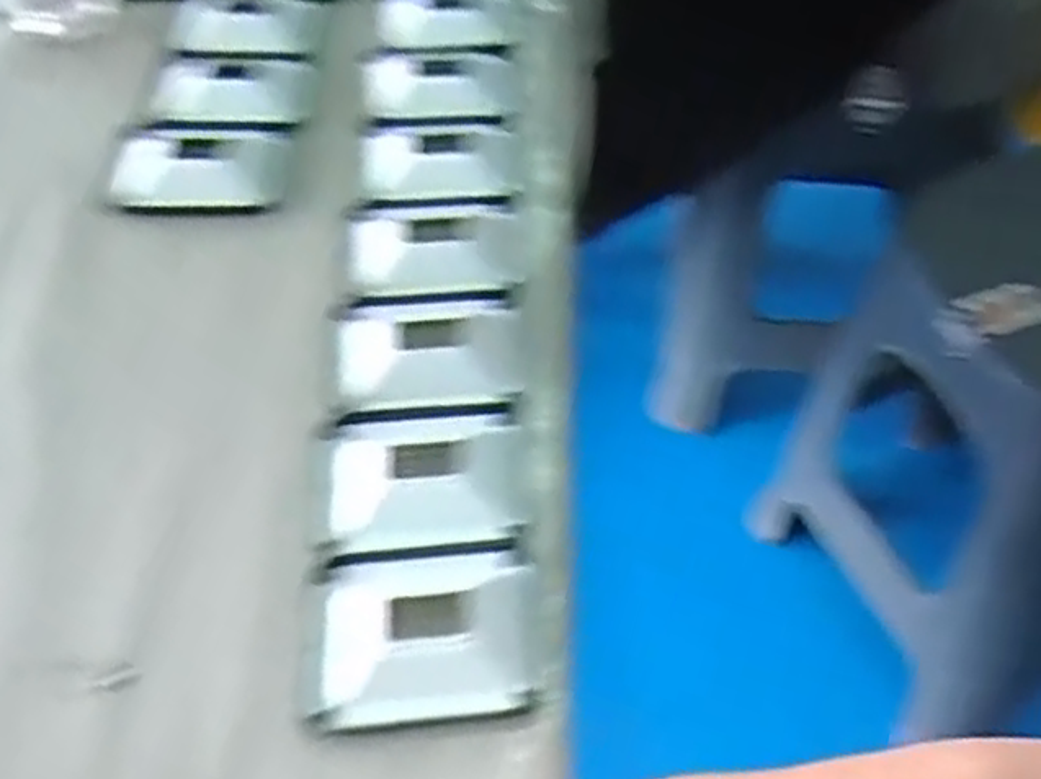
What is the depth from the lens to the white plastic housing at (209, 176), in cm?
53.3
